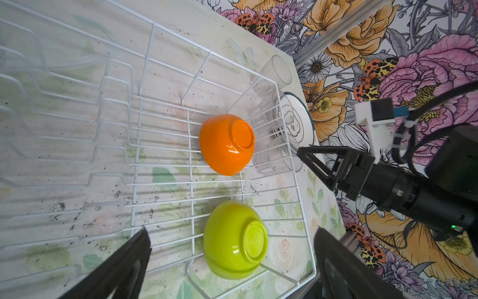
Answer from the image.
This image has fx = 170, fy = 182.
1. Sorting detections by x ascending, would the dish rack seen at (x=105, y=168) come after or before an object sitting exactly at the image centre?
before
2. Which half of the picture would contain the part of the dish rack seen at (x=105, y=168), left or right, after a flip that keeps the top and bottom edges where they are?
right
